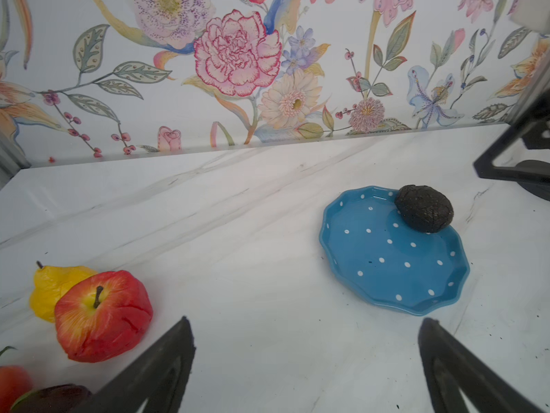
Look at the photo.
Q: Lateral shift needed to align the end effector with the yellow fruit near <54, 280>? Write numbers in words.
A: Left by twenty-five centimetres
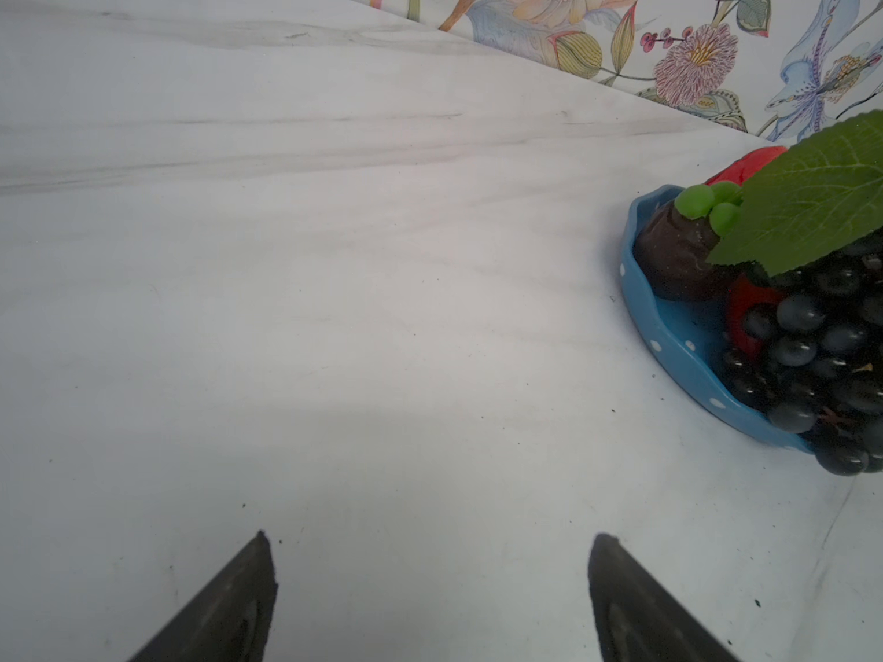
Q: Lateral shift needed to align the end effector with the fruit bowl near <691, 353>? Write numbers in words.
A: Right by fourteen centimetres
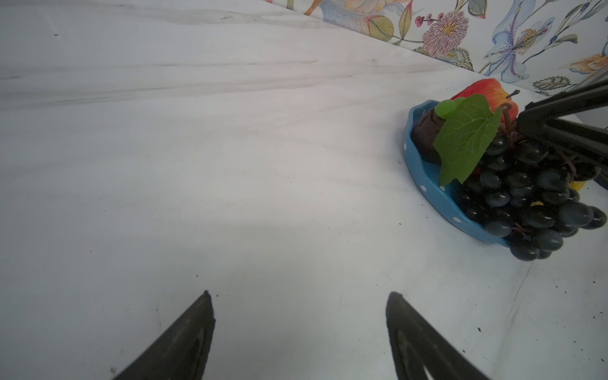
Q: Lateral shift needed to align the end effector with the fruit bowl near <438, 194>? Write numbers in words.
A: Right by fourteen centimetres
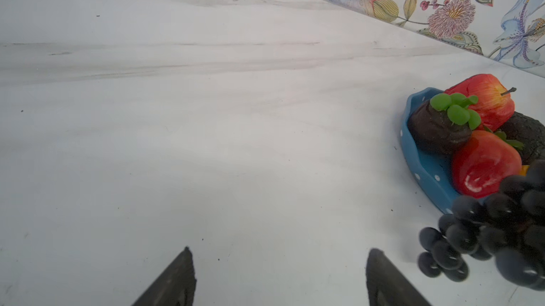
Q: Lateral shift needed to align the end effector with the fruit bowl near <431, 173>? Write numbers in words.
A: Right by seventeen centimetres
